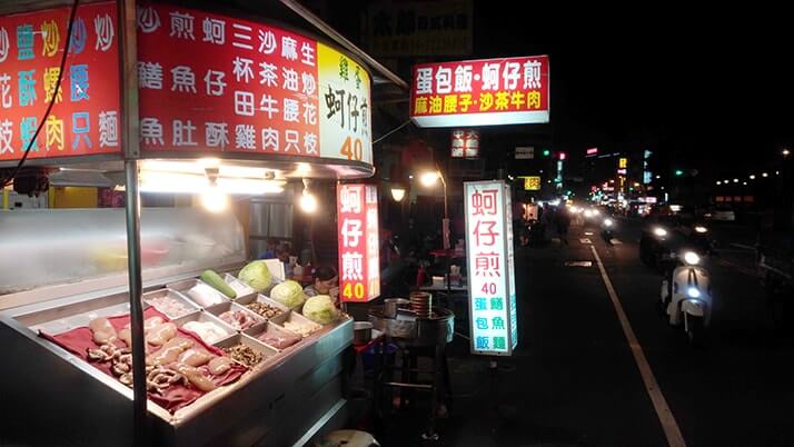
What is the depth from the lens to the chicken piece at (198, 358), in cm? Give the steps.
Edges: (179, 355), (212, 358)
Actual size across the line of sight ≈ 29.5 cm
Size in the image = sqrt((212 - 179)^2 + (358 - 355)^2) = 33 px
Focal length ≈ 510 px
Distance = focal length * actual size / size in the image = 510 * 29.5 / 33 = 455.9 cm
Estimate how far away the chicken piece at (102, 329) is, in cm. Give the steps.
Edges: (90, 331), (115, 331)
Actual size across the line of sight ≈ 21.8 cm
Size in the image = 115 - 90 = 25 px
Distance = focal length * actual size / size in the image = 510 * 21.8 / 25 = 444.7 cm
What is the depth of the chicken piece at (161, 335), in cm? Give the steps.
Edges: (145, 341), (177, 327)
Actual size across the line of sight ≈ 32.4 cm
Size in the image = sqrt((177 - 145)^2 + (341 - 327)^2) = 35 px
Distance = focal length * actual size / size in the image = 510 * 32.4 / 35 = 472.1 cm
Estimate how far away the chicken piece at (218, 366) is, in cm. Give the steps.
Edges: (206, 366), (231, 366)
Actual size across the line of sight ≈ 22.1 cm
Size in the image = 231 - 206 = 25 px
Distance = focal length * actual size / size in the image = 510 * 22.1 / 25 = 450.8 cm
